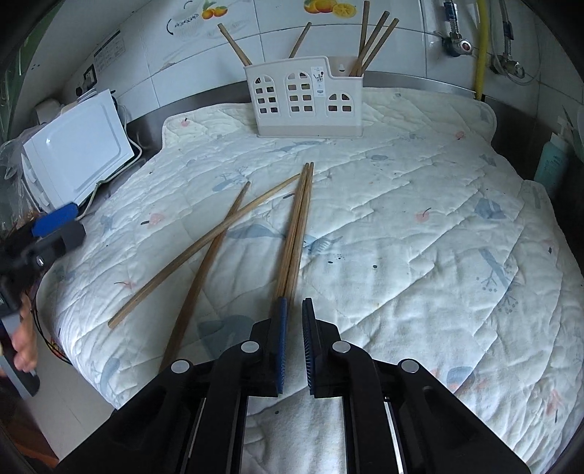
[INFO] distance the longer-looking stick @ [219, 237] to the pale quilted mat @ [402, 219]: 6.4 in
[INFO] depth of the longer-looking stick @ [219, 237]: 7.6 in
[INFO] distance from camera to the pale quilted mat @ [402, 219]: 7.1 in
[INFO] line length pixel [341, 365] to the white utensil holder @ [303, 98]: 14.2 in
